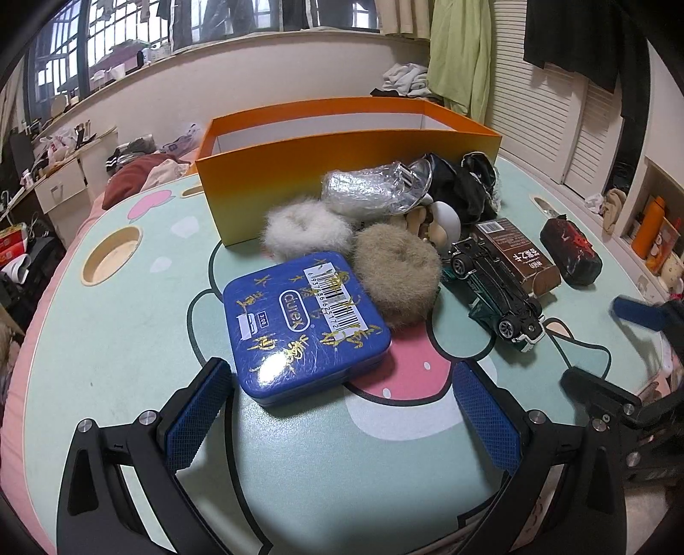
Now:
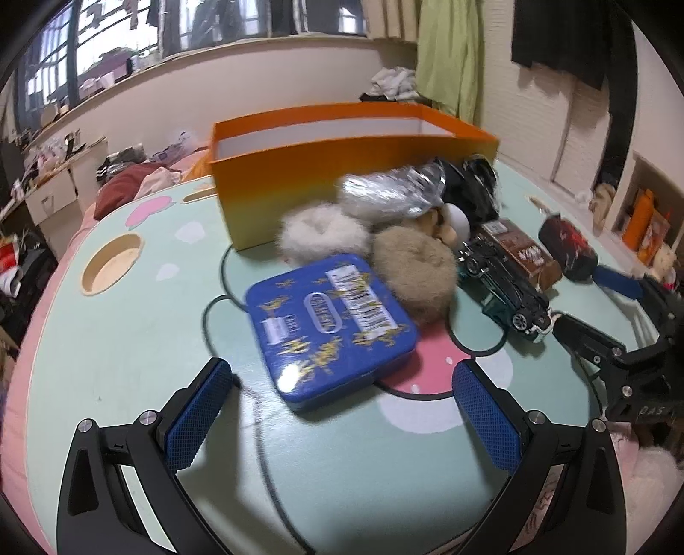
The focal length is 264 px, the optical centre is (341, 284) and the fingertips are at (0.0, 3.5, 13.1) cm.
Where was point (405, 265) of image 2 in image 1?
[382, 264]
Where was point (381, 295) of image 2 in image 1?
[354, 295]
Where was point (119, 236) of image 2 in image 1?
[121, 228]
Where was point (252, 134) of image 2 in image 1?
[247, 129]
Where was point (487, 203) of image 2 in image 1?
[483, 201]
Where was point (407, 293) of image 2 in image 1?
[381, 294]
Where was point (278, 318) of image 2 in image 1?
[251, 314]
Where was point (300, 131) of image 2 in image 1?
[298, 126]
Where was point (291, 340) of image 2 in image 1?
[261, 336]
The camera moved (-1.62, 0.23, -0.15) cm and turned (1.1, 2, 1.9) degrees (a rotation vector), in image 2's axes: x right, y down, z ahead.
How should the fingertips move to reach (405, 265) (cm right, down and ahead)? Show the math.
Same point in image 1: (382, 264)
Lens distortion: small
With the camera's turn undone = (382, 264) rotated by (-1.1, -2, -1.9) degrees = (372, 268)
Parallax in x = 372 - 405 = -33 px
Pixels from centre = 372 - 341 = 31 px
Depth = (focal length × move right - pixels from centre × move ahead) / parallax = (264 × (-1.62) - 31 × (-0.15)) / (-33) = (-427.68 - (-4.65)) / (-33) = -423.03 / (-33) = 12.8 cm
Right of the camera = (x - centre x) × depth / focal length = (405 - 341) × 12.8 / 264 = 3.1 cm
Down from the camera = (y - centre y) × depth / focal length = (265 - 284) × 12.8 / 264 = -0.9 cm
From the fingertips = (right, down, depth) - fingertips = (3.1, -0.9, 12.8) - (0.0, 3.5, 13.1) = (3.1, -4.4, -0.3) cm
Is that point where the fingertips would close? no
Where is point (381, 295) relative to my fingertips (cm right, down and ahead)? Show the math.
Same point in image 1: (354, 295)
Lens distortion: small
With the camera's turn undone = (354, 295) rotated by (-1.1, -2, -1.9) degrees = (345, 300)
Parallax in x = 345 - 381 = -36 px
Pixels from centre = 345 - 341 = 4 px
Depth = (focal length × move right - pixels from centre × move ahead) / parallax = (264 × (-1.62) - 4 × (-0.15)) / (-36) = (-427.68 - (-0.6)) / (-36) = -427.08 / (-36) = 11.9 cm
Right of the camera = (x - centre x) × depth / focal length = (381 - 341) × 11.9 / 264 = 1.8 cm
Down from the camera = (y - centre y) × depth / focal length = (295 - 284) × 11.9 / 264 = 0.5 cm
From the fingertips = (right, down, depth) - fingertips = (1.8, 0.5, 11.9) - (0.0, 3.5, 13.1) = (1.8, -3.0, -1.2) cm
Is that point where the fingertips would close? no
